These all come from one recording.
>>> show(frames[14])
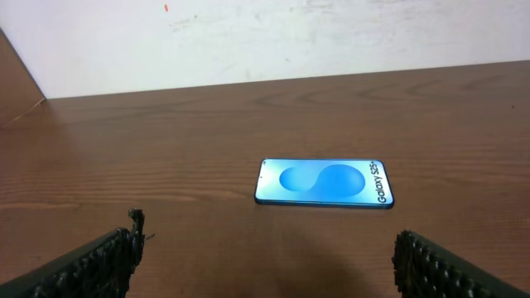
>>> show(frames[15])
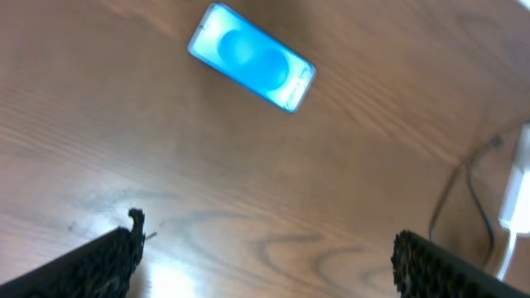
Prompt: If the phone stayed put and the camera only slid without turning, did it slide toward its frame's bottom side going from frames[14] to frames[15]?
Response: Yes

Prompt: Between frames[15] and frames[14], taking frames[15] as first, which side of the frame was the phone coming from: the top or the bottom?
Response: The top

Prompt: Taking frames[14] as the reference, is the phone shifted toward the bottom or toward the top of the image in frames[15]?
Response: Toward the top

